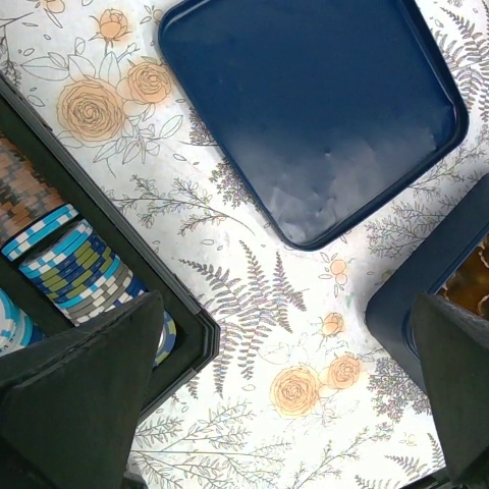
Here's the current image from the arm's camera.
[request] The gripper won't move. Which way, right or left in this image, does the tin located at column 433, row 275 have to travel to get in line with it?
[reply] left
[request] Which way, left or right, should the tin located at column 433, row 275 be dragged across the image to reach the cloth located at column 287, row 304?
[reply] left
